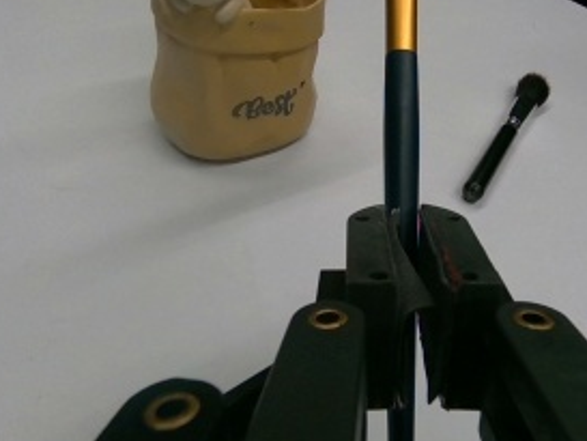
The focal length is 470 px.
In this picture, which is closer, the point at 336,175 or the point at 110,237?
the point at 110,237

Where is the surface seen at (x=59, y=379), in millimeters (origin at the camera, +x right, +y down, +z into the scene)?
(-75, 52, 161)

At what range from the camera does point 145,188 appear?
0.749ft

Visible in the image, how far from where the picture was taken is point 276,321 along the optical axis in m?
0.182

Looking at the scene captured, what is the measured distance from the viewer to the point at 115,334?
0.571 feet

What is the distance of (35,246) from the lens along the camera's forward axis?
0.200m

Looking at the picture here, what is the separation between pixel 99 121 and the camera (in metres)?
0.262

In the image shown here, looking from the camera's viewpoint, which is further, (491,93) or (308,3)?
(491,93)

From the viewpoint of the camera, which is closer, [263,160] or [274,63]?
[274,63]

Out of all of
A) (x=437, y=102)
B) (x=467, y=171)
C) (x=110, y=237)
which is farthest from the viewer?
(x=437, y=102)

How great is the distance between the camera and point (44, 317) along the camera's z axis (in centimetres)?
17.7

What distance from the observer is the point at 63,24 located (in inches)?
13.07

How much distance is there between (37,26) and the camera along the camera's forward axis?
1.067 ft

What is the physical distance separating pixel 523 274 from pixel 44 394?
0.640 ft

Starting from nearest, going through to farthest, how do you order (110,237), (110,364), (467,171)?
(110,364) < (110,237) < (467,171)

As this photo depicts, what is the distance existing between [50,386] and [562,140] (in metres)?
0.309

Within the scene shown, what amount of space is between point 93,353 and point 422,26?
36.6 cm

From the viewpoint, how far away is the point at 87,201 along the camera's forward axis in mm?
220

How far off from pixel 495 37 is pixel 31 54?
1.175 ft

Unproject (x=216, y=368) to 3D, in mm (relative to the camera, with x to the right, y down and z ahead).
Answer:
(-26, 52, 167)

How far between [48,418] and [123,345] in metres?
0.030

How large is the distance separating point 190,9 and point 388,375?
0.551 ft

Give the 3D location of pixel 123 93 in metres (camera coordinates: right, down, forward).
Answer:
(-0.095, -0.072, 0.282)
